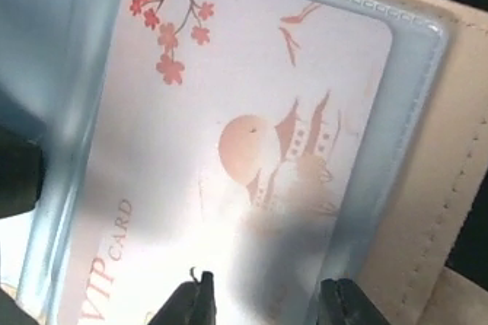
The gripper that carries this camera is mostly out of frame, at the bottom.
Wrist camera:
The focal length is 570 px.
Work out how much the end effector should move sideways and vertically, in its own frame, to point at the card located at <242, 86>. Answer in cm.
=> left: 0.5 centimeters and up: 3.0 centimeters
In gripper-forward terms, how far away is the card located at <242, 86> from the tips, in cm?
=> approx. 2.4 centimeters
